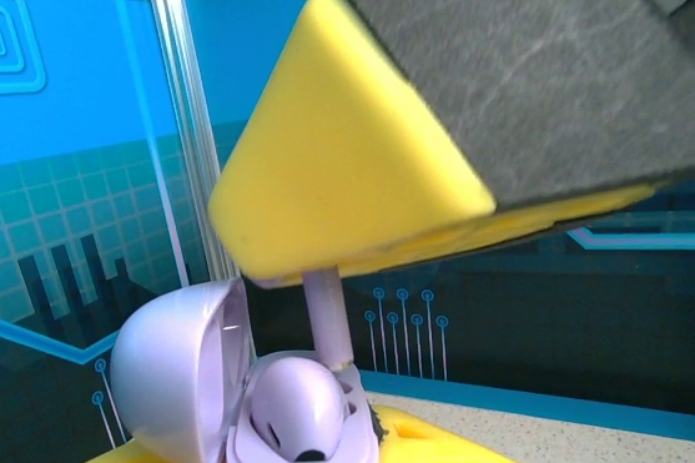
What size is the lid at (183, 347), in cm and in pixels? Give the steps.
True size ≈ 2.6 cm
Edge pixels: (153, 450), (203, 283)
Size in the image = √((203 − 153)² + (450 − 283)²) = 174 px
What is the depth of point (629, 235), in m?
0.543
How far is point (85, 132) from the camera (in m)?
0.628
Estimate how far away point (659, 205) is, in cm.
52.1
